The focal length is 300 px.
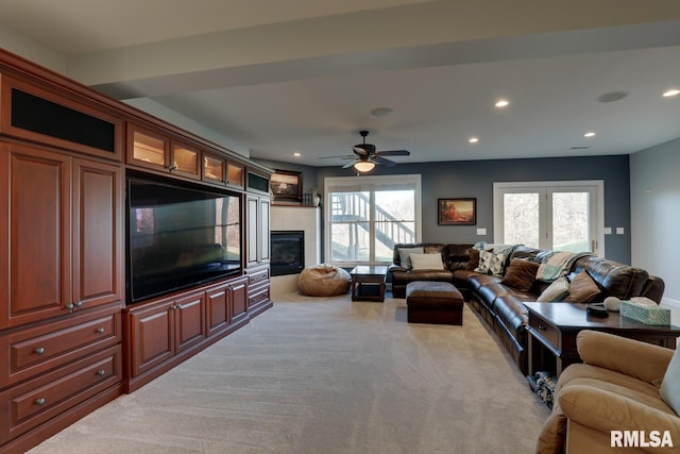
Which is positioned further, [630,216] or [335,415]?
[630,216]

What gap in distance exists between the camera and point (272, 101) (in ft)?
10.4

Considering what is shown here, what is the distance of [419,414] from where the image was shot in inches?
78.2

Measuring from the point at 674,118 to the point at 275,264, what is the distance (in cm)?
619

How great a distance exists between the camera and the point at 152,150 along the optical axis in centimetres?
259

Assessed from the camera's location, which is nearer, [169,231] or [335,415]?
[335,415]

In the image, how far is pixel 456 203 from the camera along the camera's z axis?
6293 mm

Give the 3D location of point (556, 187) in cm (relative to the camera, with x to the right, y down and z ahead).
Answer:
(432, -79, 595)

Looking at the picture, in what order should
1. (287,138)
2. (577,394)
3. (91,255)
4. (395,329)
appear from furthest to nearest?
(287,138) → (395,329) → (91,255) → (577,394)

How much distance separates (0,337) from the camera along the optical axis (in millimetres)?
1599

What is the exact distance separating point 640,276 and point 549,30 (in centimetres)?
206

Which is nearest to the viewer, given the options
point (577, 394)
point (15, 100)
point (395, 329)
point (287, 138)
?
point (577, 394)

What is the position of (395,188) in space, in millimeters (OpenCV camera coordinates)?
(1233, -846, 6582)

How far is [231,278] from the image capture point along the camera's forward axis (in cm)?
369

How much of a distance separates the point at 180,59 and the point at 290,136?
2.35 meters

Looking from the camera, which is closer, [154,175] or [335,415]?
[335,415]

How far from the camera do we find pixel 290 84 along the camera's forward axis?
278 cm

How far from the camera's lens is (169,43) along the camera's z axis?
7.12ft

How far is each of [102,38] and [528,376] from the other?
4.10 m

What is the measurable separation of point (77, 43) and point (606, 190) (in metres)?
7.98

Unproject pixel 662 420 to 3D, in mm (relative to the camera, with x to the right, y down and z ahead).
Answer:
(1151, 690, 1062)

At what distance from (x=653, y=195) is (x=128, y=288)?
764 centimetres

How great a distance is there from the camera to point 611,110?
348 centimetres
